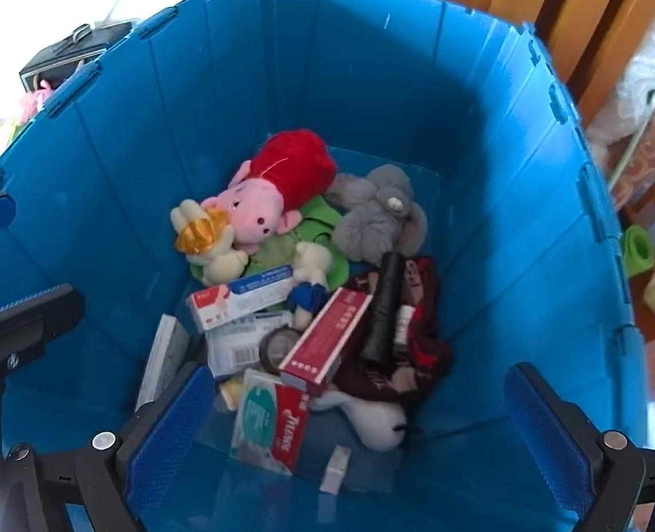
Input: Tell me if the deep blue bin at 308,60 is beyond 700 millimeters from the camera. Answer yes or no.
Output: No
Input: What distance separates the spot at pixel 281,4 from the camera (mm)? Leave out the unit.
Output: 384
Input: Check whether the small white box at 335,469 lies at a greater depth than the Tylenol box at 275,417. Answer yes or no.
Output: No
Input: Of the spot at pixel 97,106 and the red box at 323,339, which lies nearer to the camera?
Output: spot at pixel 97,106
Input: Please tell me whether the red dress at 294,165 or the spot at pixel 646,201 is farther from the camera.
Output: spot at pixel 646,201
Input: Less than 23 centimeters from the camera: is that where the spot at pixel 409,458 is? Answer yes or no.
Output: No
